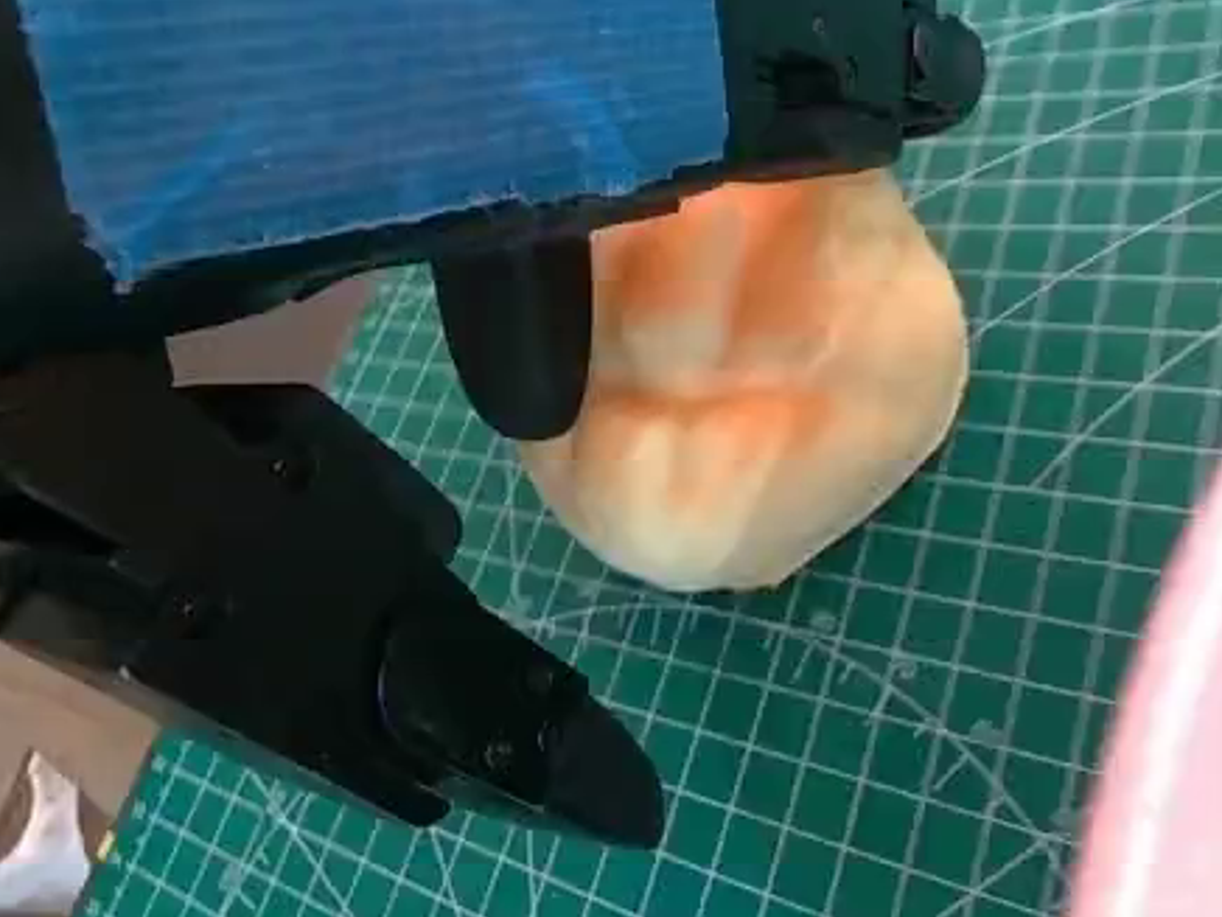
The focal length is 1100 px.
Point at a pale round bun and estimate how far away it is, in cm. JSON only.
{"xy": [755, 385], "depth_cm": 15.2}
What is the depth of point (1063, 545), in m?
0.166
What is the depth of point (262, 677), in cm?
8.2
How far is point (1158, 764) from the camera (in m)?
0.060
